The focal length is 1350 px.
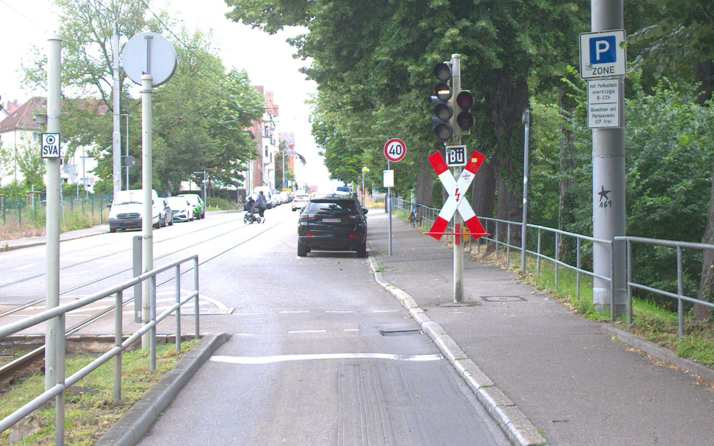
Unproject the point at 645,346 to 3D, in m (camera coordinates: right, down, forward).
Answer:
(2.67, 1.14, 12.55)

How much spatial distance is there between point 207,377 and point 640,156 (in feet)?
39.9

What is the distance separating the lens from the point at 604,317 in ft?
55.1

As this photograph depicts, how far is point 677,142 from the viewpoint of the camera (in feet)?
74.1

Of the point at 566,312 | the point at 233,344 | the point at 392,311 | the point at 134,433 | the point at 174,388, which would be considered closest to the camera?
the point at 134,433

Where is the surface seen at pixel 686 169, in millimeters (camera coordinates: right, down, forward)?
(5530, -886, 22753)

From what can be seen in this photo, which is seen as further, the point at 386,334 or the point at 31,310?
the point at 31,310

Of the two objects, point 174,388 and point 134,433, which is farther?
point 174,388

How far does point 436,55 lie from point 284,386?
1467 centimetres

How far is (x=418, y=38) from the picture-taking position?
2510 centimetres

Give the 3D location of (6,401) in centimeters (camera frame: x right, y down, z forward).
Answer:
(-338, 171, 1305)

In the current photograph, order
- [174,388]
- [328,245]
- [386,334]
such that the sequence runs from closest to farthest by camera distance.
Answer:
1. [174,388]
2. [386,334]
3. [328,245]

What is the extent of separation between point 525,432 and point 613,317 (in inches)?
325

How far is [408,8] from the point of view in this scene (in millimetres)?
26310

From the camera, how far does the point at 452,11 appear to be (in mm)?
24757

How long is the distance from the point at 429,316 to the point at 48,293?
830 cm

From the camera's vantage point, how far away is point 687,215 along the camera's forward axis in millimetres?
21725

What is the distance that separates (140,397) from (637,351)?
4989 millimetres

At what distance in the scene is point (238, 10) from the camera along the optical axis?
103 feet

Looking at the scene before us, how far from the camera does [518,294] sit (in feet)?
67.8

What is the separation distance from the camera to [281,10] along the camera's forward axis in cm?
2864

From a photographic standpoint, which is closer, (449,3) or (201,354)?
(201,354)

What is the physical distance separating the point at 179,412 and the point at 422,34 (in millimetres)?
16016
